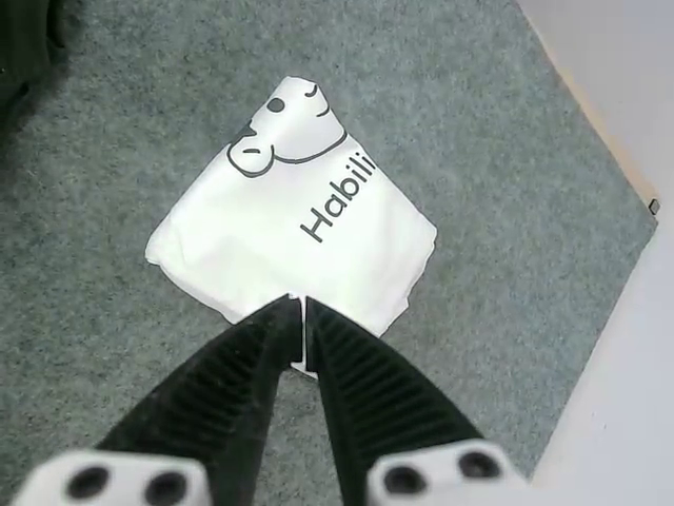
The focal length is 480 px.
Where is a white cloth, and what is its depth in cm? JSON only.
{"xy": [291, 211], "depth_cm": 29.7}
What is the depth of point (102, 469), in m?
0.074
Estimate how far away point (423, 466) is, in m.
0.076
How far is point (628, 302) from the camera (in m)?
0.490
